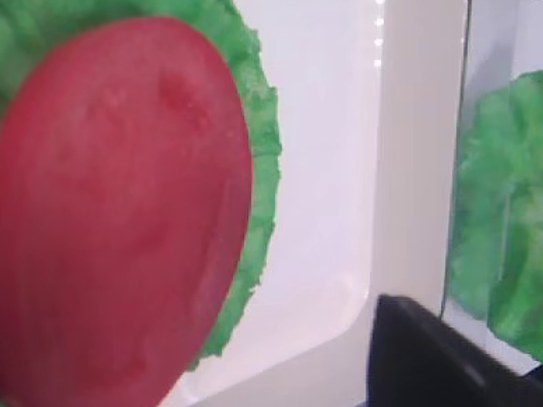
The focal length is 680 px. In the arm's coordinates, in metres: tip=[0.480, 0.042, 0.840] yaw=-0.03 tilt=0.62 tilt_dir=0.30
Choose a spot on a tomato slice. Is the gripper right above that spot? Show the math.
Tomato slice: pixel (109, 208)
Where the gripper would land: (160, 308)
Error right in the image ≈ -0.012 m
Error up in the image ≈ 0.021 m
Image right, in the arm's axes = (cos(yaw), sin(yaw)) = (cos(-0.03), sin(-0.03)) = (1.000, -0.030)
Image up, in the arm's axes = (-sin(yaw), cos(yaw)) = (0.030, 1.000)
Move = error right · image right + error up · image up = -0.012 · (1.000, -0.030) + 0.021 · (0.030, 1.000) = (-0.011, 0.021) m
Target = tip + move = (0.480, 0.042) + (-0.011, 0.021) = (0.469, 0.063) m
Distance to move = √((-0.011)² + 0.021²) = 0.024 m
Lined up (within 0.02 m)? 0.024 ≥ 0.02, so no
